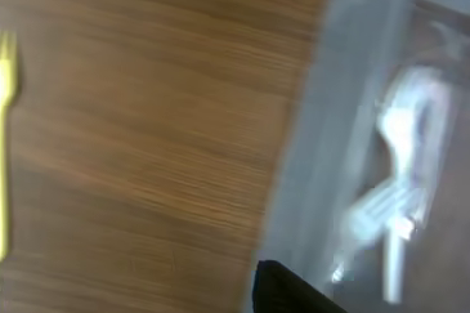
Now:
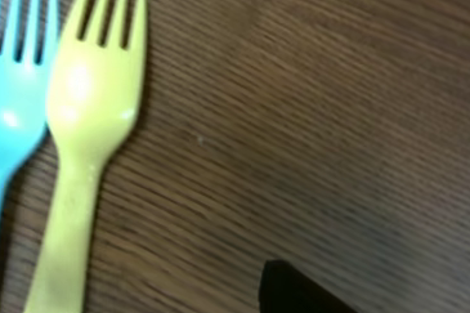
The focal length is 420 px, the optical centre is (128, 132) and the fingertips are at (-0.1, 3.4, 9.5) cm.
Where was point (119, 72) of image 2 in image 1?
[5, 70]
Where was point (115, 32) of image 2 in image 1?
[3, 54]
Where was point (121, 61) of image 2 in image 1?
[7, 65]
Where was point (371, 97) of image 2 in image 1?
[118, 66]
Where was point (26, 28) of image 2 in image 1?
out of view
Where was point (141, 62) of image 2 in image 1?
[15, 65]
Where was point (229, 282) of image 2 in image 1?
[74, 157]
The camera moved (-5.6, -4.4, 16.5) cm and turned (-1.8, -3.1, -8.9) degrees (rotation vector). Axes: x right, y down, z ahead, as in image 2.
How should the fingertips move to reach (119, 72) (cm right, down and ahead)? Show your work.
Match in image 1: (5, 70)
Lens distortion: small
Without the rotation = (5, 70) rotated by (1.8, 3.1, 8.9) degrees = (41, 41)
Parallax in x = 41 − 119 = -78 px
Pixels from centre = 41 − 128 = -87 px
Depth = (focal length × move right − pixels from centre × move ahead) ÷ parallax = (420 × (-5.6) − (-87) × 16.5) ÷ (-78) = (-2352 − (-1435.5)) ÷ (-78) = -916.5 ÷ (-78) = 11.8 cm
Right of the camera = (x − centre x) × depth ÷ focal length = (119 − 128) × 11.8 ÷ 420 = -0.3 cm
Down from the camera = (y − centre y) × depth ÷ focal length = (72 − 132) × 11.8 ÷ 420 = -1.7 cm
From the fingertips = (right, down, depth) − fingertips = (-0.3, -1.7, 11.8) − (-0.1, 3.4, 9.5) = (-0.2, -5.1, 2.3) cm
Between the fingers? no
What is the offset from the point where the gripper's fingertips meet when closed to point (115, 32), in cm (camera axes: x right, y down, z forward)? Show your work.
Match in image 1: (3, 54)
Lens distortion: small
Without the rotation = (3, 54) rotated by (1.8, 3.1, 8.9) degrees = (41, 25)
Parallax in x = 41 − 115 = -74 px
Pixels from centre = 41 − 128 = -87 px
Depth = (focal length × move right − pixels from centre × move ahead) ÷ parallax = (420 × (-5.6) − (-87) × 16.5) ÷ (-74) = (-2352 − (-1435.5)) ÷ (-74) = -916.5 ÷ (-74) = 12.4 cm
Right of the camera = (x − centre x) × depth ÷ focal length = (115 − 128) × 12.4 ÷ 420 = -0.4 cm
Down from the camera = (y − centre y) × depth ÷ focal length = (32 − 132) × 12.4 ÷ 420 = -3.0 cm
From the fingertips = (right, down, depth) − fingertips = (-0.4, -3.0, 12.4) − (-0.1, 3.4, 9.5) = (-0.3, -6.4, 2.9) cm
Between the fingers? no
